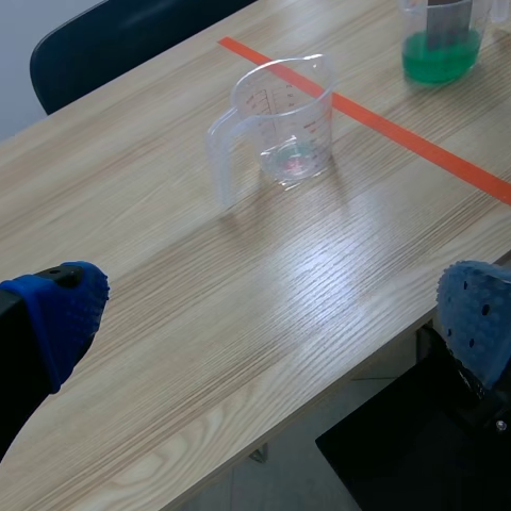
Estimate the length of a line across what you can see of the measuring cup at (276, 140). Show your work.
Real size ~ 11.2 cm
Opposite edges: (252, 72), (292, 183)
Apparent size = sqrt((292 - 252)**2 + (183 - 72)**2) = 118 px
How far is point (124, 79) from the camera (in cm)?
65.0
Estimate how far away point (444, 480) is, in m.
0.43
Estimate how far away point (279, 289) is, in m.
0.34
